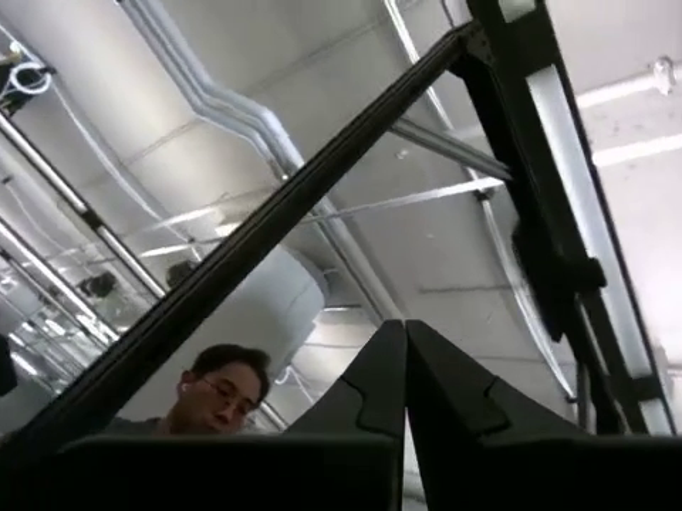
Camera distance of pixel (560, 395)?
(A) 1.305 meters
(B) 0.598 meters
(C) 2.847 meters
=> C
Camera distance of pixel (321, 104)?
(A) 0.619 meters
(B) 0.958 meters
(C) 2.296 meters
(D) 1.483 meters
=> C
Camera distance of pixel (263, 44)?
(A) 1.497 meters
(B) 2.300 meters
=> B
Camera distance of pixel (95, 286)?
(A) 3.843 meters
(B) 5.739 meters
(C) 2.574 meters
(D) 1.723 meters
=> B
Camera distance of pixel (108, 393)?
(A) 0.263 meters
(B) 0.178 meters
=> A
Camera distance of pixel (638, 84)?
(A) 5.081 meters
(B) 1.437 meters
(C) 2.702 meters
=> B
